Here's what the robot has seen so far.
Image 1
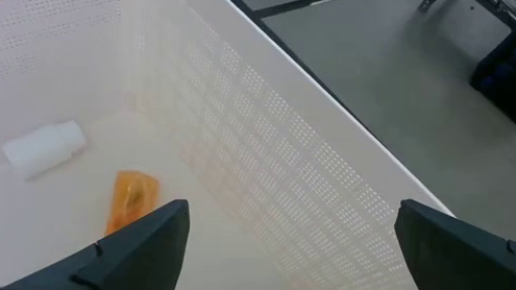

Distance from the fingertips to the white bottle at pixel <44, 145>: 0.323 meters.
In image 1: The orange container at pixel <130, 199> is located 0.263 meters from the end effector's fingertips.
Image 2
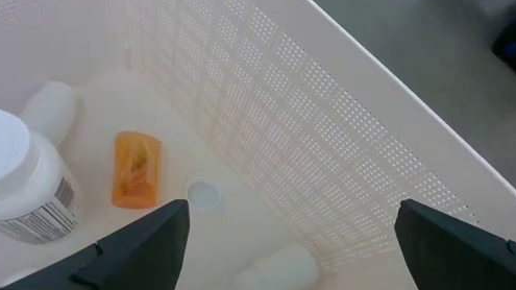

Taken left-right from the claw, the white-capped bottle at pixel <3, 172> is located 0.155 meters to the left.
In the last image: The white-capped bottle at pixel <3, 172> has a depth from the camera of 0.182 meters.
